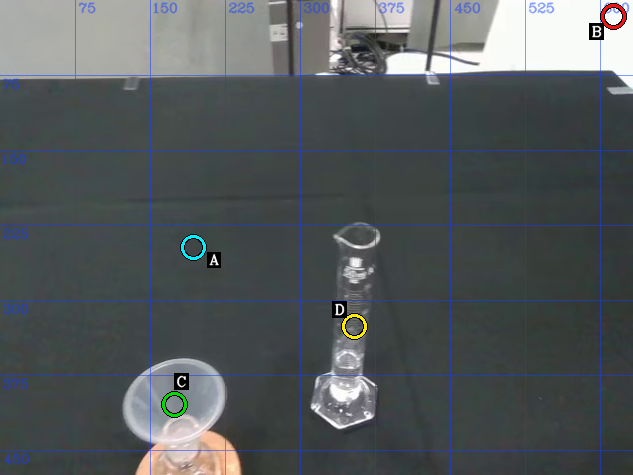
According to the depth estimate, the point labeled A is 694 millimeters from the camera.
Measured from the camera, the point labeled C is 415 millimeters away.
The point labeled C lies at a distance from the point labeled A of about 300 millimeters.
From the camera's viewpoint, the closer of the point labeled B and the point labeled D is the point labeled D.
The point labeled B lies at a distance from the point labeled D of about 1314 millimeters.
